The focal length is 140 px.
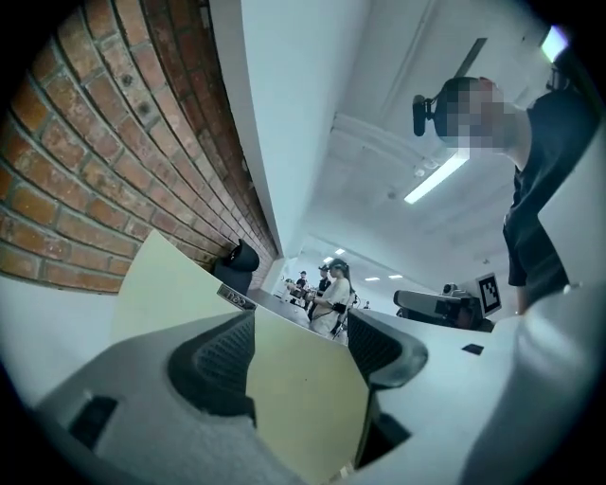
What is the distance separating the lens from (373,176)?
83.84 inches

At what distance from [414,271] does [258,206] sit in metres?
3.28

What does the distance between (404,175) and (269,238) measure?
7.219 ft

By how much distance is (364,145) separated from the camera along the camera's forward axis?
147.9 centimetres

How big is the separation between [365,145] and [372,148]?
0.10 metres

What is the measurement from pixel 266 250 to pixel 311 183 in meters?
1.09

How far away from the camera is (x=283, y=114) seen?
0.48 m

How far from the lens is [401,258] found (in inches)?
103.58

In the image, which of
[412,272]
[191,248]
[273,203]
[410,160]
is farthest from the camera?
[412,272]

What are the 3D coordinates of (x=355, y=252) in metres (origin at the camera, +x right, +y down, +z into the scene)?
(1.060, 0.266, 2.681)

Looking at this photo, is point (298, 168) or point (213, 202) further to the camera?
point (298, 168)

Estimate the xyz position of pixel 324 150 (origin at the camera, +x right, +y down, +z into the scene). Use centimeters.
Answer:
(29.7, -115.5, 166.7)

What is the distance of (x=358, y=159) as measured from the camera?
1.99 meters

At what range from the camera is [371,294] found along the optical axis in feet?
14.50

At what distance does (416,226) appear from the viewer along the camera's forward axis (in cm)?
281.7

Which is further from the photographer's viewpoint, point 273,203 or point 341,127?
point 341,127

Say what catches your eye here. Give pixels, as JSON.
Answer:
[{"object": "distance", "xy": [334, 294]}]

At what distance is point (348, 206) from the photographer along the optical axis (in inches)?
116.15
